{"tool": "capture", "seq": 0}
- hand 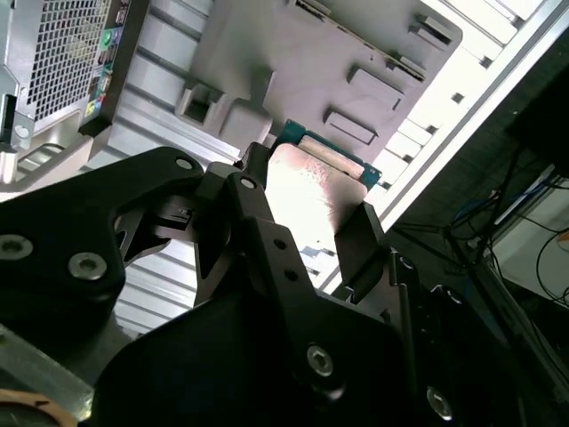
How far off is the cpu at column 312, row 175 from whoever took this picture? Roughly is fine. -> around 14 cm
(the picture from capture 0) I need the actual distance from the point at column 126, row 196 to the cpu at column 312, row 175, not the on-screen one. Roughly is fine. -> around 8 cm
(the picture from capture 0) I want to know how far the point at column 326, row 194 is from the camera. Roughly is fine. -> around 15 cm
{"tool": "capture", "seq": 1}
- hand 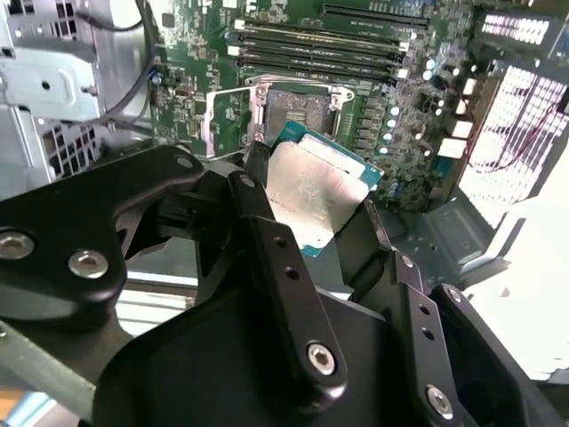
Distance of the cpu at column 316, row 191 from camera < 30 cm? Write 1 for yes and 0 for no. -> 1
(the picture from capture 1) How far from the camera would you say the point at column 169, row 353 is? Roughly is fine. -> around 6 cm
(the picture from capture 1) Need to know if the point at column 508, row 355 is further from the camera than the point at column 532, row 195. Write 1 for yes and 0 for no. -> 0
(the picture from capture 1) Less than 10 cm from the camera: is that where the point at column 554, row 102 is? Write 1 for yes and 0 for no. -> 0
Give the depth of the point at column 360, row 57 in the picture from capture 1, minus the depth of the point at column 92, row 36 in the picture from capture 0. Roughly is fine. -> 4 cm
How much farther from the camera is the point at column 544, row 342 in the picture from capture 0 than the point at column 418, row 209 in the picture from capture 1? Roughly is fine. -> 65 cm
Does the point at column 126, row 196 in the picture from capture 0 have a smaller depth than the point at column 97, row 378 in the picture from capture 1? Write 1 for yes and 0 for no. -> 0
